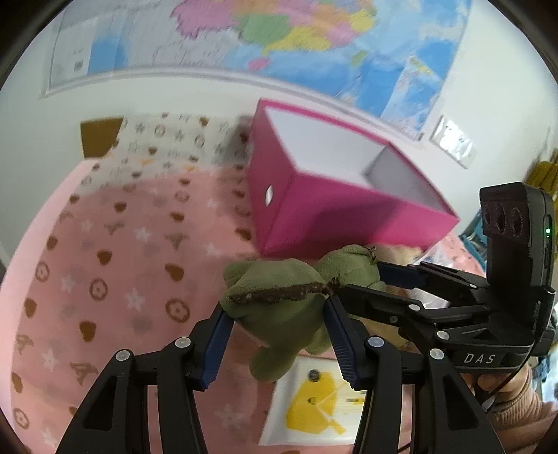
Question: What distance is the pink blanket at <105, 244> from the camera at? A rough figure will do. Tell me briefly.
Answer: Somewhere near 16 centimeters.

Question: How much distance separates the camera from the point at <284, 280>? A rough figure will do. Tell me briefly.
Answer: Estimated at 12 centimeters.

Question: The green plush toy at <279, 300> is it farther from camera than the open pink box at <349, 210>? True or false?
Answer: false

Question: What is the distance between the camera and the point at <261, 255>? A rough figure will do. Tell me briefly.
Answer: Close to 22 centimeters.

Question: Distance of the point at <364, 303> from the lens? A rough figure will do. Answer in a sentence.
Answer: It's 12 centimeters away.

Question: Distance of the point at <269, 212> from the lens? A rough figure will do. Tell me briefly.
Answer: Close to 20 centimeters.

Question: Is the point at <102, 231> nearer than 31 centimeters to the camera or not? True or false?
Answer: true

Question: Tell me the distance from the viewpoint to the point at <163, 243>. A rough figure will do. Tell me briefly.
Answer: 19 centimeters.

